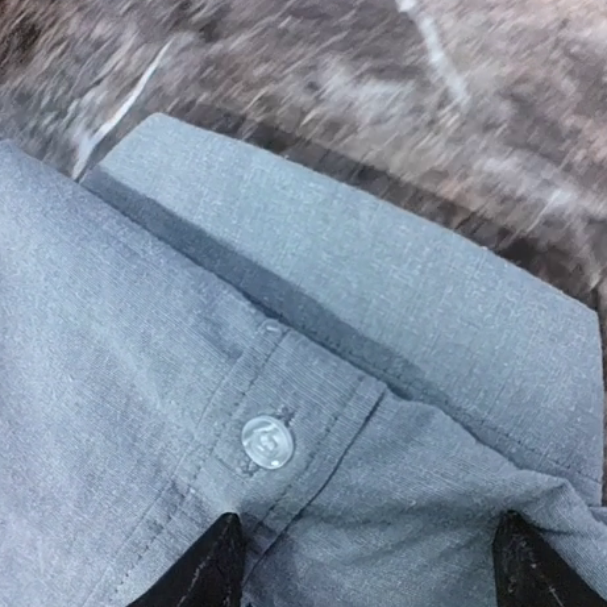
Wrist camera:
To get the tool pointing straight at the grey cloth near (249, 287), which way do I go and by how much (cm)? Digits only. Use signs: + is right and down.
(-3.0, -4.5)
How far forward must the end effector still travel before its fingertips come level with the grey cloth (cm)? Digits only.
3.8
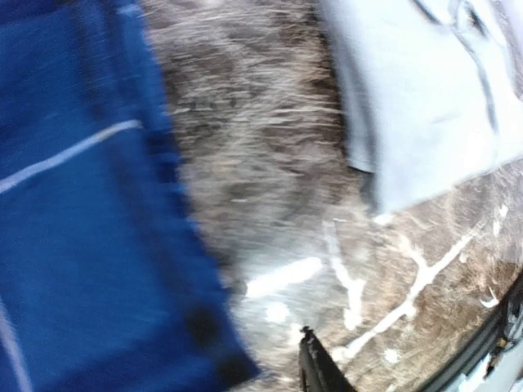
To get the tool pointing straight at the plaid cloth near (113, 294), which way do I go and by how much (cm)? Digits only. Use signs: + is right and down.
(-6.2, -0.7)
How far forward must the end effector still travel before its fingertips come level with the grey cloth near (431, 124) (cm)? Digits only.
6.6
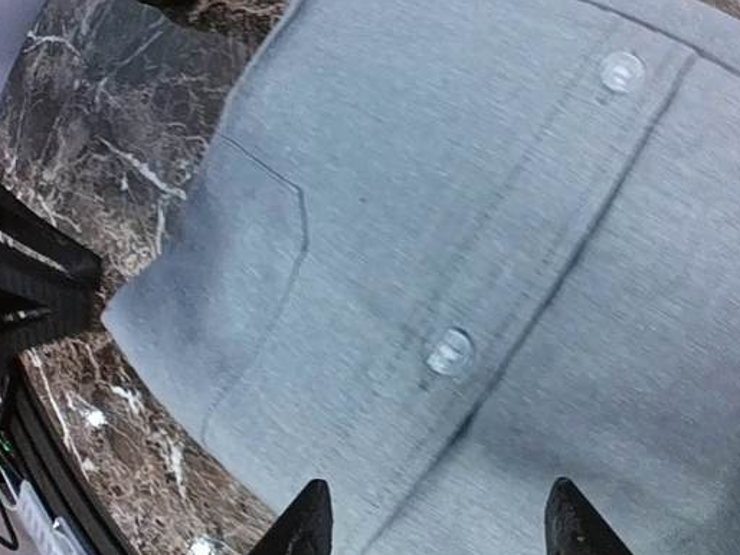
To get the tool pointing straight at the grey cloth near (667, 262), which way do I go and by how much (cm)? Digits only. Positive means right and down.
(5.7, -3.6)
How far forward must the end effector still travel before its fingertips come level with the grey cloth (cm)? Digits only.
4.1
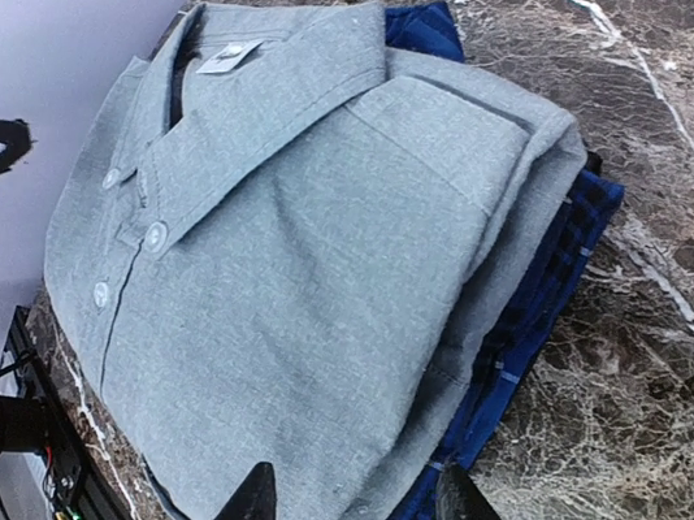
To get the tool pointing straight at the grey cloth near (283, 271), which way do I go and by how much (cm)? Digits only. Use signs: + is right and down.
(-2.4, -2.0)
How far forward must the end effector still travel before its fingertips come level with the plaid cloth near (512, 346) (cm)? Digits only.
7.6
